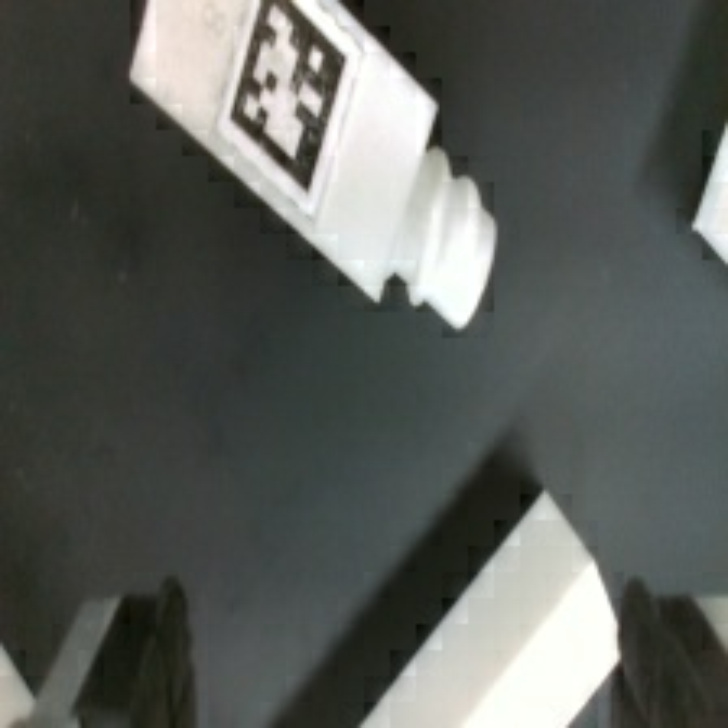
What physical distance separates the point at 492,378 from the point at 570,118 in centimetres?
5.0

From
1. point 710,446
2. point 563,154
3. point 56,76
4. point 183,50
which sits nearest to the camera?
point 183,50

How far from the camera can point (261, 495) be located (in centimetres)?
16.0

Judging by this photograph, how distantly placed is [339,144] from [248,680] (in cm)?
10.4

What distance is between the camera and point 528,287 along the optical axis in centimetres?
16.2

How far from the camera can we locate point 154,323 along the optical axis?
0.488 ft

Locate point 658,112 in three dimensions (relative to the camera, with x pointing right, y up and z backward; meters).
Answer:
(0.090, 0.043, -0.160)

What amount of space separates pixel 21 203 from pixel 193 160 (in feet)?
0.152

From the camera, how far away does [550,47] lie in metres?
0.153

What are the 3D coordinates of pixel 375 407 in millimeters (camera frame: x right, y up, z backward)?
(2, -9, -161)

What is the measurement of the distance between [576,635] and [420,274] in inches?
2.96

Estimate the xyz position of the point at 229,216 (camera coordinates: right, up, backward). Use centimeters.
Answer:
(-4.0, 2.3, -14.7)

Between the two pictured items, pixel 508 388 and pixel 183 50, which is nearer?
pixel 183 50

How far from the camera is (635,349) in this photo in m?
0.169

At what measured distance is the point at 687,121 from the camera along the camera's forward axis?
16.1 centimetres

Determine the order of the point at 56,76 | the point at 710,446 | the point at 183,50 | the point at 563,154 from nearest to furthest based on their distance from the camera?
1. the point at 183,50
2. the point at 56,76
3. the point at 563,154
4. the point at 710,446

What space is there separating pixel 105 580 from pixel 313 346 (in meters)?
0.075

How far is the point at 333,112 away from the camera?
11.9cm

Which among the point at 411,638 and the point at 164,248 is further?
the point at 411,638

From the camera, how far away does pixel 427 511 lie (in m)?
0.167

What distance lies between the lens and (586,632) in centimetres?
14.8

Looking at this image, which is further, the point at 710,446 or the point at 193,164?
the point at 710,446

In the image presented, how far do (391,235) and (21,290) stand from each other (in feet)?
0.342
